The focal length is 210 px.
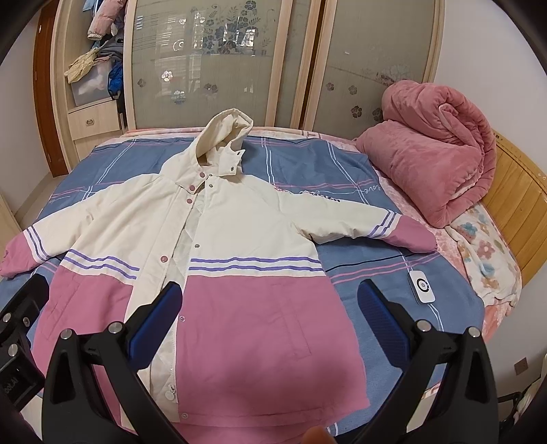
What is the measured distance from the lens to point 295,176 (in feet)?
2.176

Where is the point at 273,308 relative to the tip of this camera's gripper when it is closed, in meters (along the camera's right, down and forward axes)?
(0.003, 0.097, 0.181)

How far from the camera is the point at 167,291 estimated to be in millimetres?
93

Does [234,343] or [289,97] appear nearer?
[234,343]

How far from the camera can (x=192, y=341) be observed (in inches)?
9.94

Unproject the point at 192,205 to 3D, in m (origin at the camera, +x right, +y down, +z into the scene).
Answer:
(-0.189, -0.043, 0.486)

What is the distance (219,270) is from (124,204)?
0.889 ft

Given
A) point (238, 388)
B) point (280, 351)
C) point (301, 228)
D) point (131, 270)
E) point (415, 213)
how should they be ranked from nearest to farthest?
point (238, 388) < point (280, 351) < point (131, 270) < point (301, 228) < point (415, 213)

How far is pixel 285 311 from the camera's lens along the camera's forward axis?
0.309 m

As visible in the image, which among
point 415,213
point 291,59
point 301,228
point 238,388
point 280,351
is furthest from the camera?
point 291,59

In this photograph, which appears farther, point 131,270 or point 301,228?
point 301,228

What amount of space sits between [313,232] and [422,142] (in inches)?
22.31

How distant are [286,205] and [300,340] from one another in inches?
12.26

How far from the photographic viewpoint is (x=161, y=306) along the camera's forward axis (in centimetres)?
8.3

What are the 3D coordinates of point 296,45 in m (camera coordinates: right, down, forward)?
(0.118, -0.840, 0.730)

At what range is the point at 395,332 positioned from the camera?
67 mm

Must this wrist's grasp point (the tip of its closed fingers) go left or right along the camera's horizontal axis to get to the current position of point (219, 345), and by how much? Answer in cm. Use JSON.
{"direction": "left", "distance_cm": 7.3}

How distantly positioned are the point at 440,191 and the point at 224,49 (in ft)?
3.387

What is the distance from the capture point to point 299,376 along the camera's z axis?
230 mm

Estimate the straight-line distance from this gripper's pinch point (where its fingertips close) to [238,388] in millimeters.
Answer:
203

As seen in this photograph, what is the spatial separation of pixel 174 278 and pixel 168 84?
91.6cm

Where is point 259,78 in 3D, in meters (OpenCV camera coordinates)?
(-0.055, -0.682, 0.827)

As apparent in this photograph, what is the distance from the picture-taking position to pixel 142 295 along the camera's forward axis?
28.3 cm

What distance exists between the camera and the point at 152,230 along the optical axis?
396 millimetres

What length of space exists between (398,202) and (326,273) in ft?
1.481

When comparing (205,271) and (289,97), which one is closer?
(205,271)

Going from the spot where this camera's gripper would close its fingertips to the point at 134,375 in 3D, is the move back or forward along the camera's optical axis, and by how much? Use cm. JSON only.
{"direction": "back", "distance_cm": 8.7}
